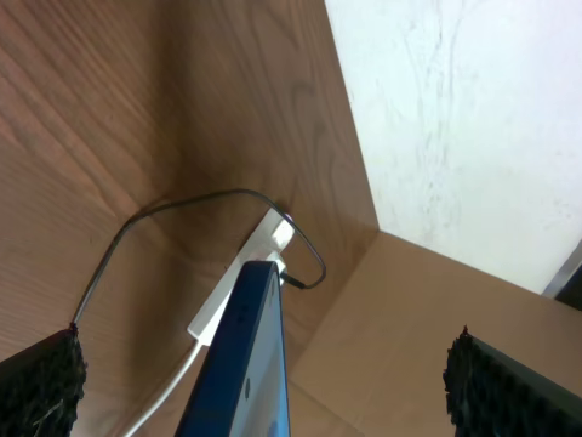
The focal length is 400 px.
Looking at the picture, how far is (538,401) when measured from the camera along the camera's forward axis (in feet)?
0.236

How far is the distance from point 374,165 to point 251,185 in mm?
326

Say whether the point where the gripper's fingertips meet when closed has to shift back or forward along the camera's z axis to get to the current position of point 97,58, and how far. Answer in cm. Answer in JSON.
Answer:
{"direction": "forward", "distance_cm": 19.4}

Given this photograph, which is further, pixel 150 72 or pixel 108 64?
pixel 150 72

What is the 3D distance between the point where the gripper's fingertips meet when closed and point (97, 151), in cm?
28.5

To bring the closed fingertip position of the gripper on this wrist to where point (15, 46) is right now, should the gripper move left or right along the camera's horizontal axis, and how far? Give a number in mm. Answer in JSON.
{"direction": "left", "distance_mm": 173}

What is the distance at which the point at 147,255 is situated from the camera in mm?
406

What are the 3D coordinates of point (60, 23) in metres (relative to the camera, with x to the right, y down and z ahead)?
(-0.158, -0.133, 0.260)

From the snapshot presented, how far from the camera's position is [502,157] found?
539 millimetres

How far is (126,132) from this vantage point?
1.091 feet

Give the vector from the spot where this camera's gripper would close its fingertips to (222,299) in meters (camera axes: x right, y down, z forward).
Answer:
(-0.086, 0.073, 0.425)

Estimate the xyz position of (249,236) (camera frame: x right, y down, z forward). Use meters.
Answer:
(-0.059, 0.025, 0.545)

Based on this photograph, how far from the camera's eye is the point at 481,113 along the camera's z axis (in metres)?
0.497

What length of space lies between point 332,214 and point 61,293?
0.491 m

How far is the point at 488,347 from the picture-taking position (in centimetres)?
9.1

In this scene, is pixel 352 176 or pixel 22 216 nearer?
pixel 22 216

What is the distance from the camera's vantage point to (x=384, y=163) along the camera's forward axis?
2.368 feet

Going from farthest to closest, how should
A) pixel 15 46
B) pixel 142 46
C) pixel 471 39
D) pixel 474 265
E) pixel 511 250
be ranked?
1. pixel 474 265
2. pixel 511 250
3. pixel 471 39
4. pixel 142 46
5. pixel 15 46

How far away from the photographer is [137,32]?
0.307m

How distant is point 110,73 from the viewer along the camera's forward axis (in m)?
0.302

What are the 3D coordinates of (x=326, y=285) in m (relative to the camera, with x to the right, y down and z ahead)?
(0.075, 0.143, 0.842)

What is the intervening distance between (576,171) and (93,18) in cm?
54.0

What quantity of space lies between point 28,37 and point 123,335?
0.305m

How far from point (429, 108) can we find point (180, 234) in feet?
1.209

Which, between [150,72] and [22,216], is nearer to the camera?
[22,216]

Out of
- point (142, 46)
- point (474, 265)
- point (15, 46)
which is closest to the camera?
point (15, 46)

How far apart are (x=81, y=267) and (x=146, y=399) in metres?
0.246
